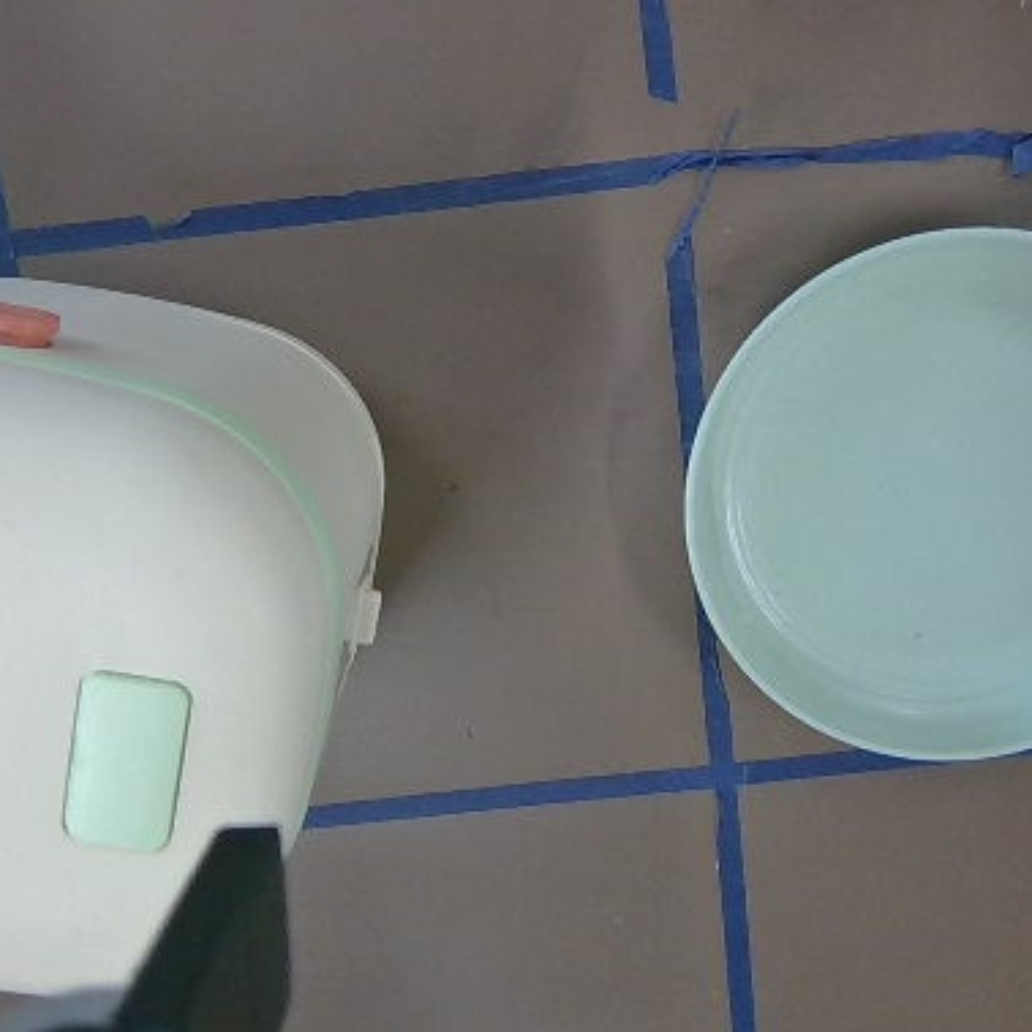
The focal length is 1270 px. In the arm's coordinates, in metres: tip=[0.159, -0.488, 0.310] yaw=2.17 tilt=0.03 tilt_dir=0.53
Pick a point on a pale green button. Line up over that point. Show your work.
Pale green button: at (129, 742)
Spot straight below the gripper: (602, 421)
Offset right in the image ≈ -0.115 m
Offset up in the image ≈ -0.041 m
Image right, in the arm's axes = (cos(yaw), sin(yaw)) = (cos(2.17), sin(2.17)) = (-0.564, 0.826)
Image up, in the arm's axes = (-sin(yaw), cos(yaw)) = (-0.826, -0.564)
Move = offset right * image right + offset up * image up = -0.115 * (-0.564, 0.826) + (-0.041) * (-0.826, -0.564) = (0.099, -0.072) m
New position = tip + move = (0.159, -0.488) + (0.099, -0.072) = (0.258, -0.560) m
Length of the move = sqrt(0.099^2 + (-0.072)^2) = 0.122 m
Lined up to begin with (within 0.02 m)? 0.122 >= 0.02, so no
